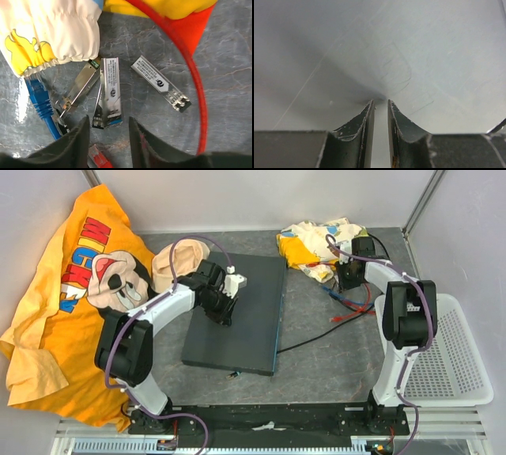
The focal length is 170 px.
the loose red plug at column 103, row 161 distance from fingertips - 0.05 m.
